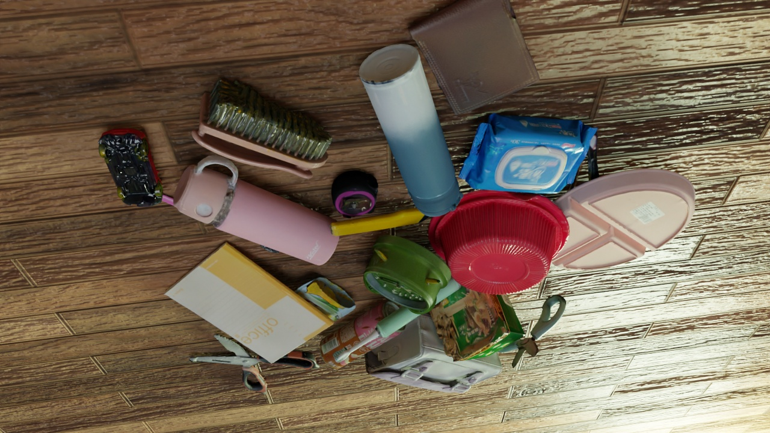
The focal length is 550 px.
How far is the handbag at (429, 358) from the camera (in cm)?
95.6
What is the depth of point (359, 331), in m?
0.877
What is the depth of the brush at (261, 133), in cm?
59.6
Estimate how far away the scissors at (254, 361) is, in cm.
96.4
